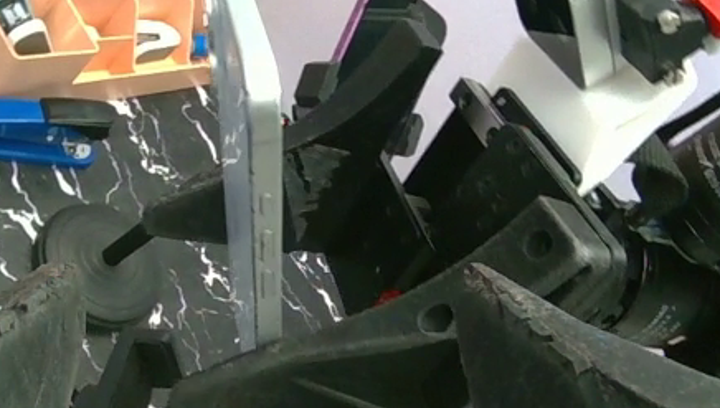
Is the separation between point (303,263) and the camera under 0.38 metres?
No
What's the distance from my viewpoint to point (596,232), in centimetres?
About 19 centimetres
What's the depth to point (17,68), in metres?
About 0.52 metres
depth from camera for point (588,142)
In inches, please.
About 9 inches
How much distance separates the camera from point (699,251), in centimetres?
About 26 centimetres
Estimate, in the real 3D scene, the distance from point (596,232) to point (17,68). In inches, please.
About 19 inches
